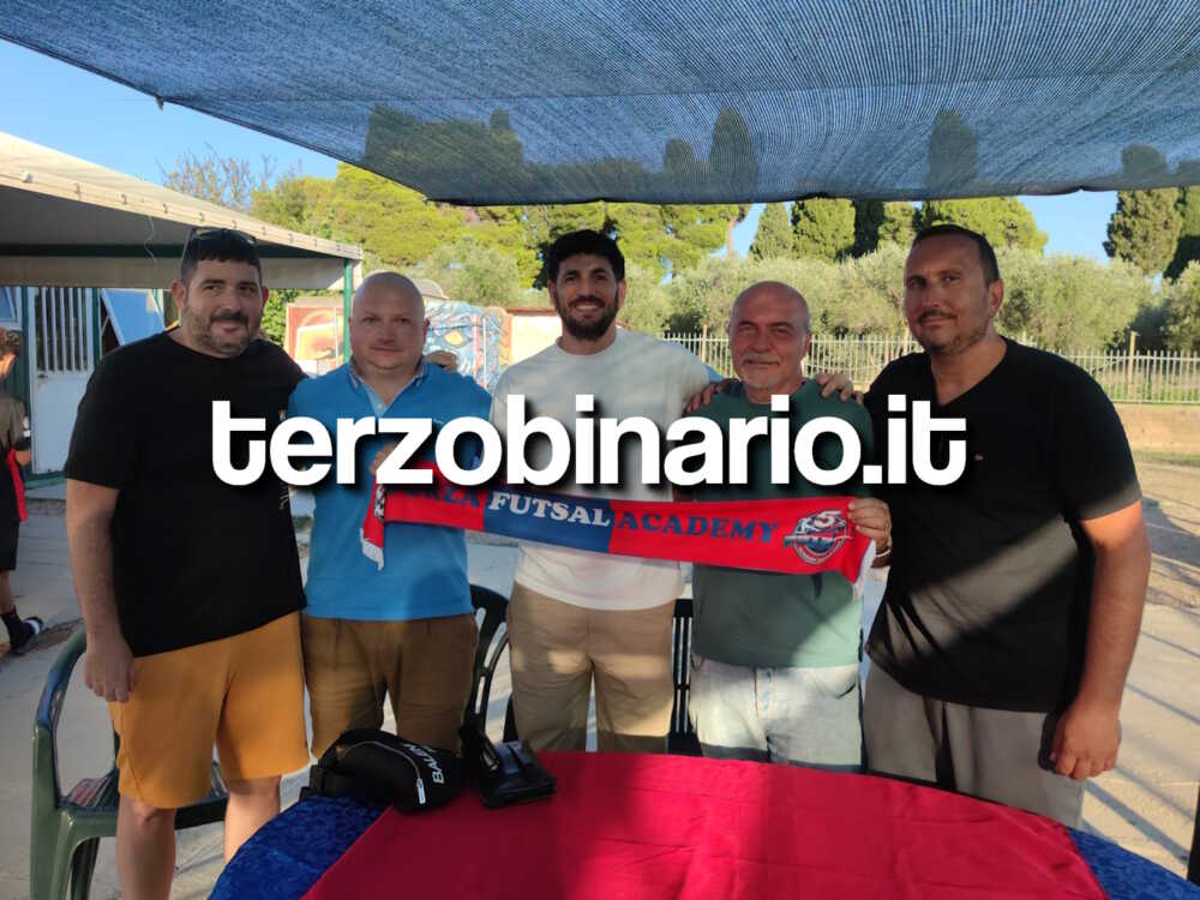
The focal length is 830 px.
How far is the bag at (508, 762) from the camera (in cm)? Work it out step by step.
Edges: (466, 719), (533, 801)
Physical size ≈ 19.8 cm
Size in pixels = √((533 - 466)² + (801 - 719)²) = 106 px
Depth = focal length × physical size / size in pixels = 830 × 19.8 / 106 = 155.0 cm
